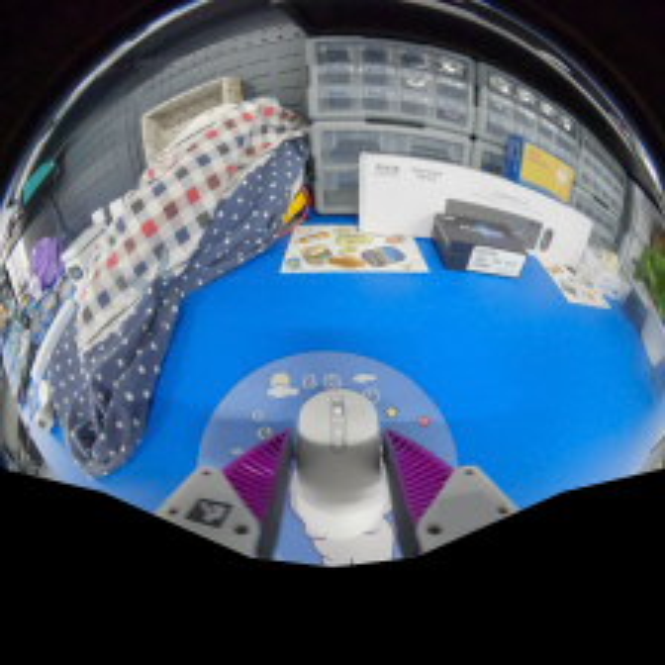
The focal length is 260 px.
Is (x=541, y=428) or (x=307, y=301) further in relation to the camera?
(x=307, y=301)

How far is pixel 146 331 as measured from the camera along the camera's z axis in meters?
0.26

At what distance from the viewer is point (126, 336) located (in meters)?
0.23

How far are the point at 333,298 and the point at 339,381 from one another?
118 millimetres

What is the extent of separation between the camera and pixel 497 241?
0.32m

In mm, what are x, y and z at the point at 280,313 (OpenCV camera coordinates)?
(-62, -22, 301)

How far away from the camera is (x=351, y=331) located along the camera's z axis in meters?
0.28

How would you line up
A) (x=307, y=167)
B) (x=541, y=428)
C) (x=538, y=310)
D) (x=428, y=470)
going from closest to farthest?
(x=428, y=470), (x=541, y=428), (x=538, y=310), (x=307, y=167)

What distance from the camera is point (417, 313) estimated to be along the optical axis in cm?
29.4

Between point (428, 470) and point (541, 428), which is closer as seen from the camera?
point (428, 470)

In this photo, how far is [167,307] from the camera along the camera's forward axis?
0.29m

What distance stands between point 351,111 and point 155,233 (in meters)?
0.35

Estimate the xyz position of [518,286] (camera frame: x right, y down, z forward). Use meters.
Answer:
(0.292, -0.071, 0.329)

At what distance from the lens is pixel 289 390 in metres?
0.23

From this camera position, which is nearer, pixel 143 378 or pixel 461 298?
pixel 143 378

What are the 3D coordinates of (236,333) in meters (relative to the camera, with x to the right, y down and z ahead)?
(-0.110, 0.003, 0.281)

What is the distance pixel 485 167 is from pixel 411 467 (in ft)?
1.61

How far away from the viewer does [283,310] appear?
0.996 feet

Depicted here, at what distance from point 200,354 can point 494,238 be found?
1.425ft

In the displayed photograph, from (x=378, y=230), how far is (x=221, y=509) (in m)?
0.43

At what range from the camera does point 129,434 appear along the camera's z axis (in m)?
0.17

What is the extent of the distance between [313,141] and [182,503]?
480 mm

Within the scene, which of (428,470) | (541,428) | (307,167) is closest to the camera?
(428,470)
